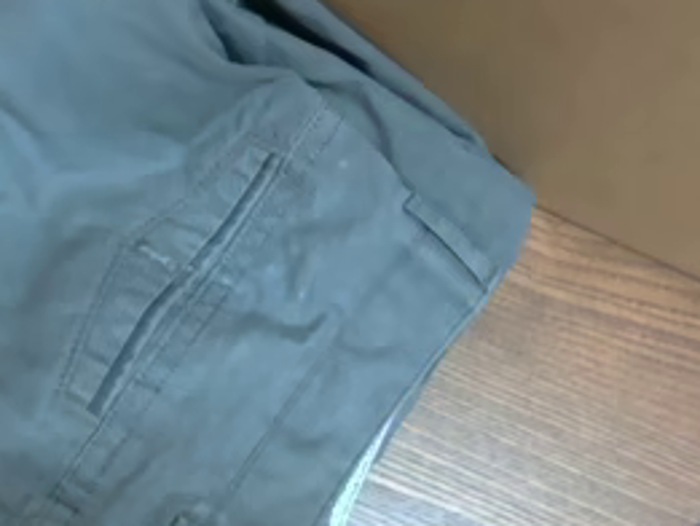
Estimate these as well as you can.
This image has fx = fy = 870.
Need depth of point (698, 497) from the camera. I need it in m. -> It's 0.450 m away.
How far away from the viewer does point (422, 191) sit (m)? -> 0.381 m.
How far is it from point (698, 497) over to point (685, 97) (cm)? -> They're about 21.4 cm apart.
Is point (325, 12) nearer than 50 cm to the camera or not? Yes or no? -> yes
